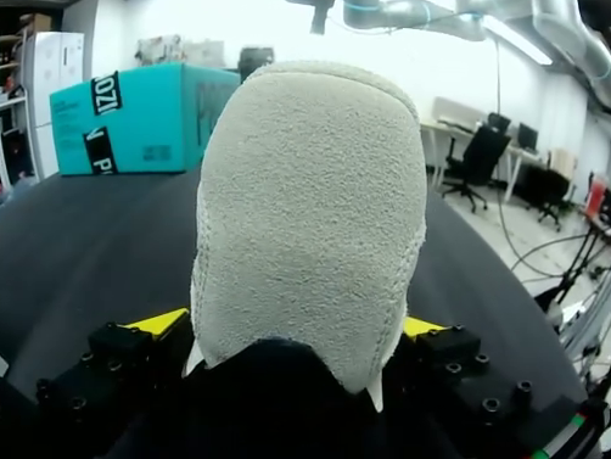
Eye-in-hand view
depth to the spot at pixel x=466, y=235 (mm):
254
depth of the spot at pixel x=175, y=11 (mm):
2092
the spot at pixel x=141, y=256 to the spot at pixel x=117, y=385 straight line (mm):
146
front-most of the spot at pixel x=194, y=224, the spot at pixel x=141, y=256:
spot at pixel x=141, y=256
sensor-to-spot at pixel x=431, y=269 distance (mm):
194
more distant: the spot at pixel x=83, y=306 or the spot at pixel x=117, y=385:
spot at pixel x=83, y=306
